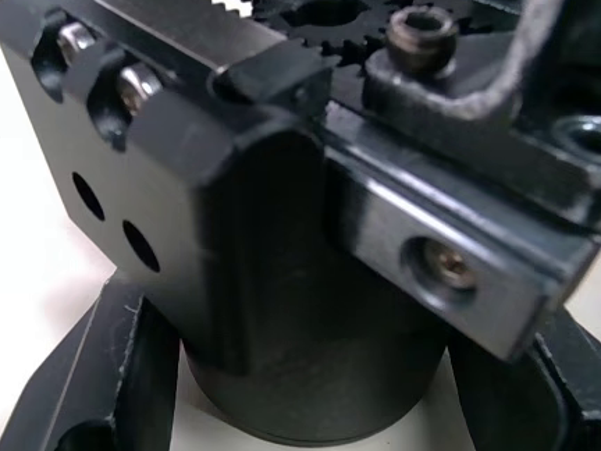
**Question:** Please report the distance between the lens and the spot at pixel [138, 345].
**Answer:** Approx. 6.3 cm

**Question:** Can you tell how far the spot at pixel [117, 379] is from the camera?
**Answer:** Approx. 6.0 cm

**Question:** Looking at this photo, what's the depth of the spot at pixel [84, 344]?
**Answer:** Approx. 6.3 cm

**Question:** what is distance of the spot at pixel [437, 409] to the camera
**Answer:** Approx. 9.3 cm

